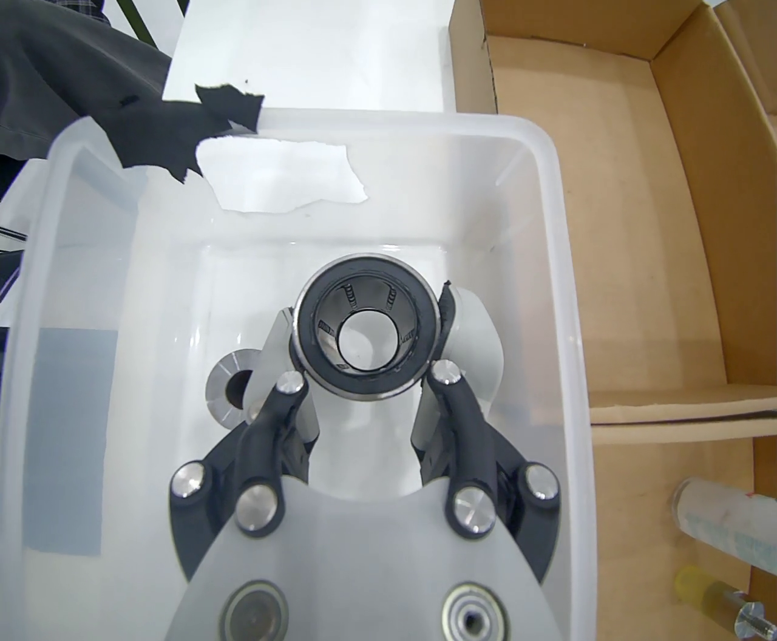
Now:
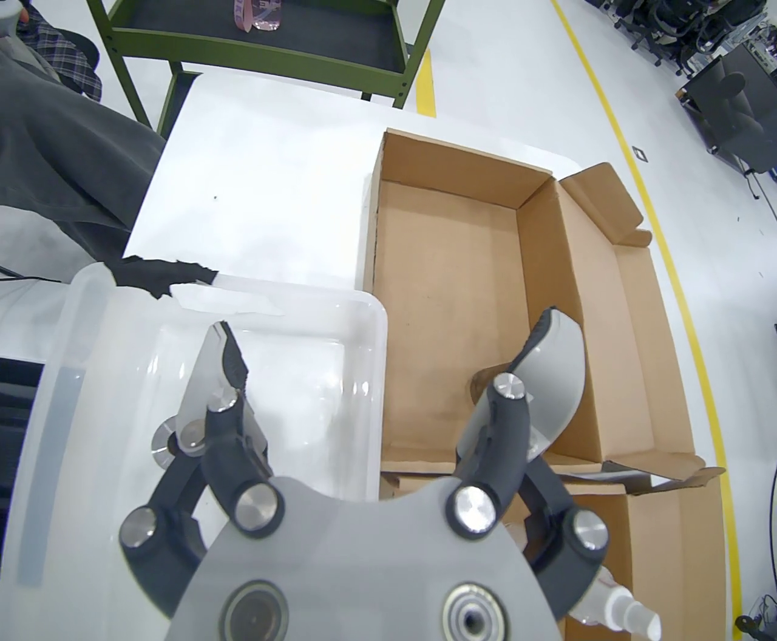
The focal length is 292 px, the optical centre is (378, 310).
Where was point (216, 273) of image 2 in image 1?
[260, 102]
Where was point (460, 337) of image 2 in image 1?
[607, 233]
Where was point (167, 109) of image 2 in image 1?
hidden
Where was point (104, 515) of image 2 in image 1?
[165, 495]
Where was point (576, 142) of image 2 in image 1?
hidden
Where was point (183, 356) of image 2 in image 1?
[237, 286]
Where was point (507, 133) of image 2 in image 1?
hidden
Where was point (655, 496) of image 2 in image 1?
out of view
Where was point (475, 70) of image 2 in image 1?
out of view
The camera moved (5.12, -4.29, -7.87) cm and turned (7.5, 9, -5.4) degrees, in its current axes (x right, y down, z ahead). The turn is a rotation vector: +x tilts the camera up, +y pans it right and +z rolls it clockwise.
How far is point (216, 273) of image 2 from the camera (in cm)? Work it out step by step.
In image 1: (260, 102)
Lens distortion: too large to triangulate
Estimated depth ≈ 18.1 cm
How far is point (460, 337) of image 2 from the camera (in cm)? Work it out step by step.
In image 1: (607, 233)
Lens distortion: too large to triangulate
Estimated depth ≈ 31.5 cm
